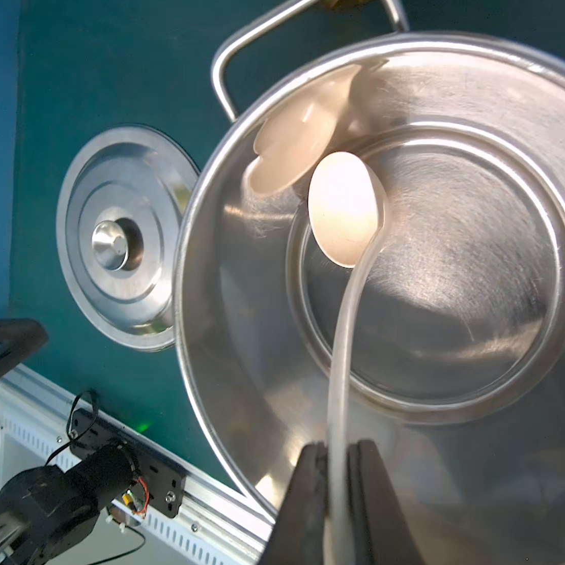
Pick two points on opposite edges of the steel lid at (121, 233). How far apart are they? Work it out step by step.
Actual span ≈ 25.7 cm
Edges: (107, 336), (136, 125)
Span in the image = √((136 − 107)² + (336 − 125)²) = 213 px
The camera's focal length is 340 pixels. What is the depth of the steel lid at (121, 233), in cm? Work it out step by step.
Distance = focal length × actual span / span in the image = 340 × 25.7 / 213 = 41.0 cm
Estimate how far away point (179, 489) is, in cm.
44.3
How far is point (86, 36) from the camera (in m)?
0.418
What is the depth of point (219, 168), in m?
0.190
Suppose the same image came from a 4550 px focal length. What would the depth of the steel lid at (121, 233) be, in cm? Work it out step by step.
Distance = focal length × actual span / span in the image = 4550 × 25.7 / 213 = 549.0 cm
